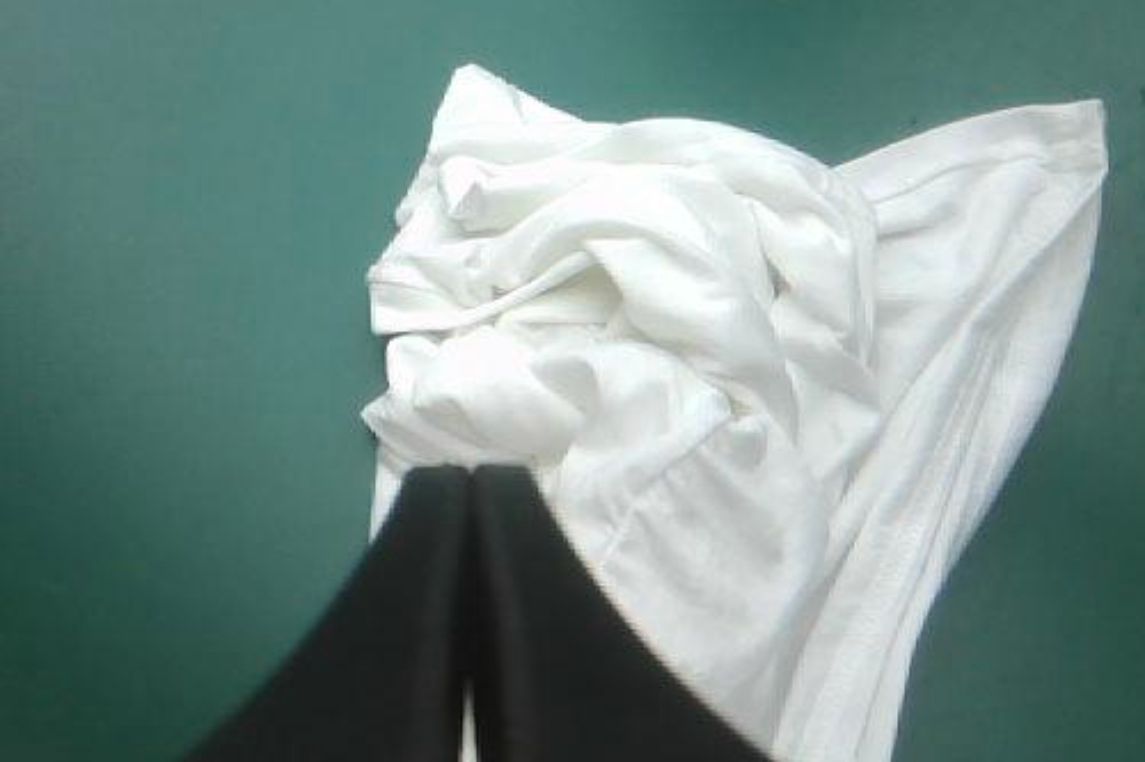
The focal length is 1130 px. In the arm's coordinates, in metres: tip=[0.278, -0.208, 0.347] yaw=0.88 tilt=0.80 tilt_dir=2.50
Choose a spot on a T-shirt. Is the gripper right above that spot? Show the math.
T-shirt: at (660, 328)
Where the gripper would land: (527, 700)
Offset right in the image ≈ 0.054 m
Offset up in the image ≈ 0.123 m
Image right, in the arm's axes = (cos(yaw), sin(yaw)) = (cos(0.88), sin(0.88)) = (0.637, 0.771)
Image up, in the arm's axes = (-sin(yaw), cos(yaw)) = (-0.771, 0.637)
Move = offset right * image right + offset up * image up = 0.054 * (0.637, 0.771) + 0.123 * (-0.771, 0.637) = (-0.060, 0.120) m
Goal = tip + move = (0.278, -0.208) + (-0.060, 0.120) = (0.218, -0.088) m
Length of the move = sqrt((-0.060)^2 + 0.120^2) = 0.134 m
Lined up (within 0.02 m)? 0.134 >= 0.02, so no
